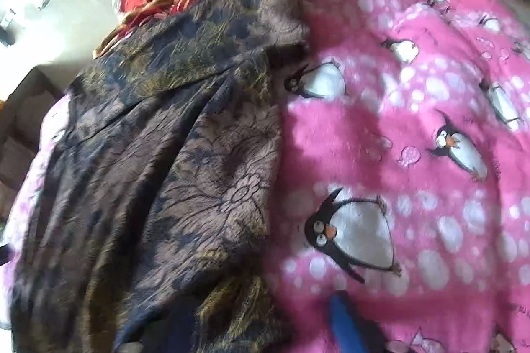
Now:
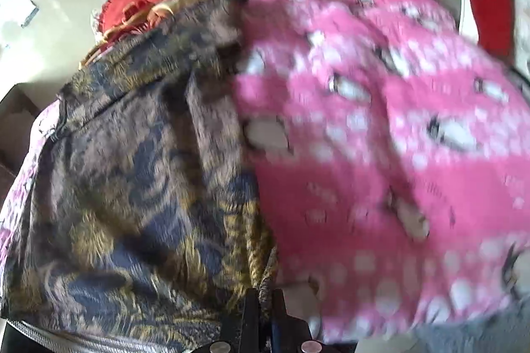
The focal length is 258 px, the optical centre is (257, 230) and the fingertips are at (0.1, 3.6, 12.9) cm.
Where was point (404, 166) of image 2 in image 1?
[510, 281]
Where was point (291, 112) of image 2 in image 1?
[393, 186]
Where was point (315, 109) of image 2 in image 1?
[424, 183]
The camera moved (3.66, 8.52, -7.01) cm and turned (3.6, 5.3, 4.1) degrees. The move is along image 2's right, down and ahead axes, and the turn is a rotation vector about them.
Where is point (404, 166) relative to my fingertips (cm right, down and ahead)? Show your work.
In image 1: (510, 281)
Lens distortion: too large to triangulate
Depth ~ 19.0 cm
Right of the camera ~ 12.6 cm
Down from the camera ~ -5.5 cm
From the fingertips = (right, down, depth) - fingertips = (12.6, -5.5, 19.0) - (0.1, 3.6, 12.9) = (12.5, -9.1, 6.1) cm
Between the fingers? no
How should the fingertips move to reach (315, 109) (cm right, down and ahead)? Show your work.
In image 1: (424, 183)
Lens distortion: too large to triangulate
Depth ~ 21.7 cm
Right of the camera ~ 5.4 cm
Down from the camera ~ -11.3 cm
From the fingertips = (right, down, depth) - fingertips = (5.4, -11.3, 21.7) - (0.1, 3.6, 12.9) = (5.3, -14.9, 8.8) cm
Between the fingers? no
